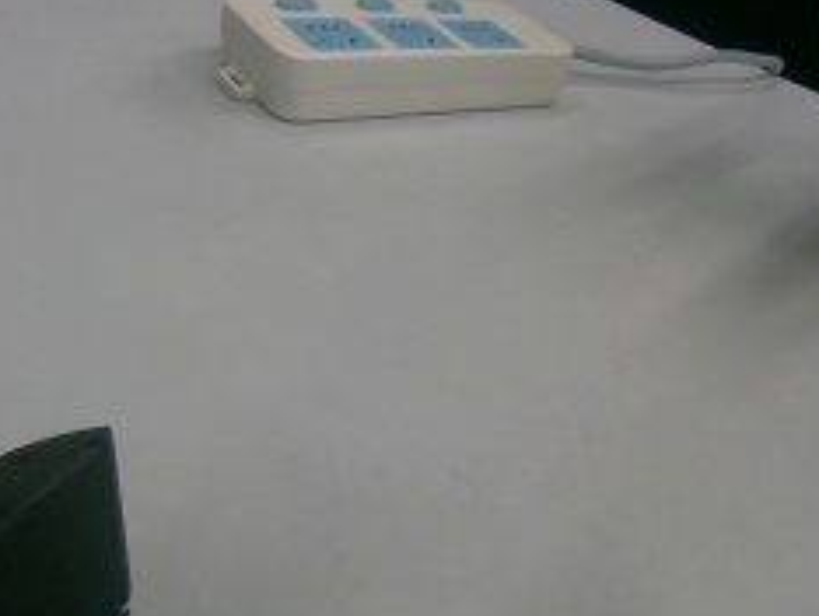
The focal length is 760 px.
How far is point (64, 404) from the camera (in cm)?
19.0
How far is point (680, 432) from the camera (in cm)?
23.4
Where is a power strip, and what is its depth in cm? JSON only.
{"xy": [337, 57], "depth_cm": 30.9}
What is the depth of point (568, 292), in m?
0.275
